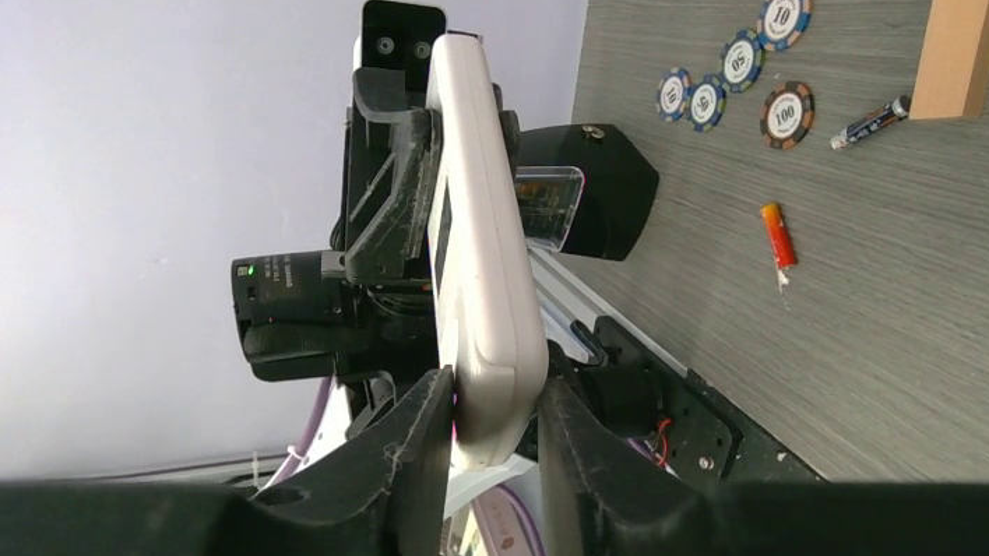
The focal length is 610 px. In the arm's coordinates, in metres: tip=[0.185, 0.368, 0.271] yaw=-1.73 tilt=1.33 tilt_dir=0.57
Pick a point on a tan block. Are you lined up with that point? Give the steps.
Tan block: pixel (965, 38)
Where the gripper would land if it went straight down: right of the picture
Error right in the picture ≈ -0.047 m
Error up in the picture ≈ 0.135 m
Picture right, in the arm's axes = (cos(yaw), sin(yaw)) = (cos(-1.73), sin(-1.73)) = (-0.159, -0.987)
Picture up, in the arm's axes = (-sin(yaw), cos(yaw)) = (0.987, -0.159)
Move = error right × picture right + error up × picture up = -0.047 × (-0.159, -0.987) + 0.135 × (0.987, -0.159) = (0.141, 0.025) m
New position = tip + move = (0.185, 0.368) + (0.141, 0.025) = (0.326, 0.393) m
Length of the move = √(0.141² + 0.025²) = 0.143 m
Lined up (within 0.02 m)? 0.143 ≥ 0.02, so no
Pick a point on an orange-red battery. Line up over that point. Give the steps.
Orange-red battery: pixel (777, 236)
Where the gripper would land if it went straight down: right of the picture
Error right in the picture ≈ -0.158 m
Error up in the picture ≈ 0.055 m
Picture right, in the arm's axes = (cos(yaw), sin(yaw)) = (cos(-1.73), sin(-1.73)) = (-0.159, -0.987)
Picture up, in the arm's axes = (-sin(yaw), cos(yaw)) = (0.987, -0.159)
Move = error right × picture right + error up × picture up = -0.158 × (-0.159, -0.987) + 0.055 × (0.987, -0.159) = (0.079, 0.147) m
New position = tip + move = (0.185, 0.368) + (0.079, 0.147) = (0.264, 0.515) m
Length of the move = √(0.079² + 0.147²) = 0.167 m
Lined up already (within 0.02 m)? 0.167 ≥ 0.02, so no
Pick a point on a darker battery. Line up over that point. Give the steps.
Darker battery: pixel (869, 123)
Where the gripper would land if it went straight down: right of the picture
Error right in the picture ≈ -0.096 m
Error up in the picture ≈ 0.109 m
Picture right, in the arm's axes = (cos(yaw), sin(yaw)) = (cos(-1.73), sin(-1.73)) = (-0.159, -0.987)
Picture up, in the arm's axes = (-sin(yaw), cos(yaw)) = (0.987, -0.159)
Move = error right × picture right + error up × picture up = -0.096 × (-0.159, -0.987) + 0.109 × (0.987, -0.159) = (0.123, 0.077) m
New position = tip + move = (0.185, 0.368) + (0.123, 0.077) = (0.308, 0.445) m
Length of the move = √(0.123² + 0.077²) = 0.145 m
Lined up already (within 0.02 m)? 0.145 ≥ 0.02, so no
